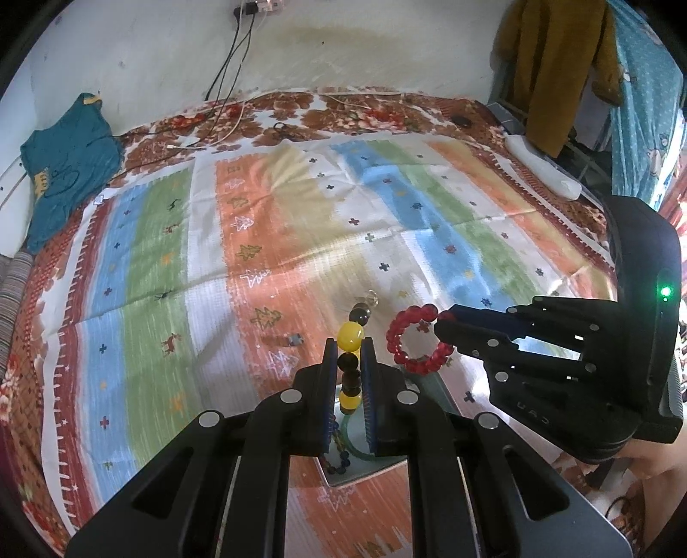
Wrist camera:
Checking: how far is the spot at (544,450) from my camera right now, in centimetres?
Approximately 22.0 cm

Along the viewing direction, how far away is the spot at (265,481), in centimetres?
Approximately 4.5 cm

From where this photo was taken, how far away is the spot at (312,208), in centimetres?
Approximately 47.5 cm

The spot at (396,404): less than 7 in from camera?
Yes

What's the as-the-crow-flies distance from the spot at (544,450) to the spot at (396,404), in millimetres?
Approximately 336 mm

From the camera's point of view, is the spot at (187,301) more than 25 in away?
No

